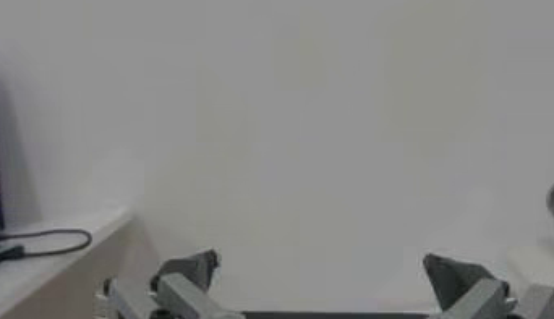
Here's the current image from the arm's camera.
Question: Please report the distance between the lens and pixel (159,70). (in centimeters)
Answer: About 74.1 cm.

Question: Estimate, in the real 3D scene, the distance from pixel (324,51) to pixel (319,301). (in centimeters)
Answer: That's roughly 34.7 cm.

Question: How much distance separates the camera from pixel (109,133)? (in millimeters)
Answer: Maybe 767 mm.

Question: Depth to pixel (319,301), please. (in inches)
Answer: It's 29.7 in away.

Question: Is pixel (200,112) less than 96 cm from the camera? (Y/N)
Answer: Y

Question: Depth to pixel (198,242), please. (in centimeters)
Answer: The camera is 77.1 cm from pixel (198,242).

